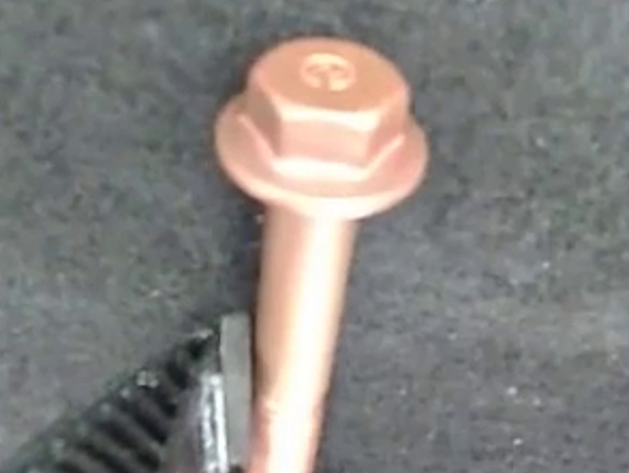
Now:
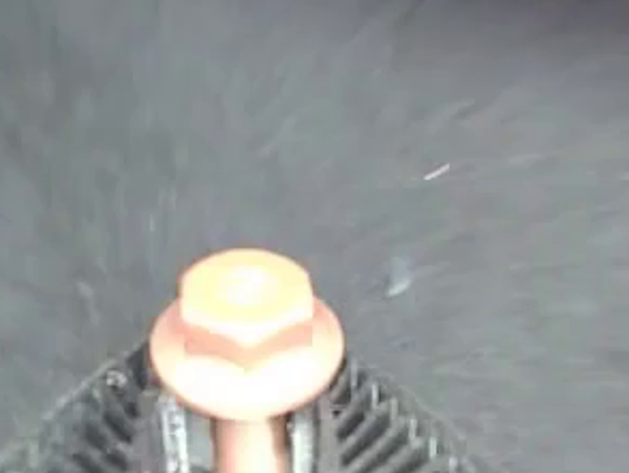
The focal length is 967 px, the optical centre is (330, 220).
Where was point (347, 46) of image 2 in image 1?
out of view
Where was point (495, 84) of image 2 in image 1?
out of view
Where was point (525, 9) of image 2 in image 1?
out of view
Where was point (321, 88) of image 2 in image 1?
out of view
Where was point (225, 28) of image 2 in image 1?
out of view
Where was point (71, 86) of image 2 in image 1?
out of view
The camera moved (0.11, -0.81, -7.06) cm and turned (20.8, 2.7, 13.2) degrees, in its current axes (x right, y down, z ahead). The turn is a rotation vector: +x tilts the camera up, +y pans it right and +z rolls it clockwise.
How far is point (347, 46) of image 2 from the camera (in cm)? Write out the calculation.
Match in image 1: out of view, so can't triangulate
Depth ≈ 14.2 cm
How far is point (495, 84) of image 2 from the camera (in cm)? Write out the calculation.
Match in image 1: out of view, so can't triangulate
Depth ≈ 14.5 cm
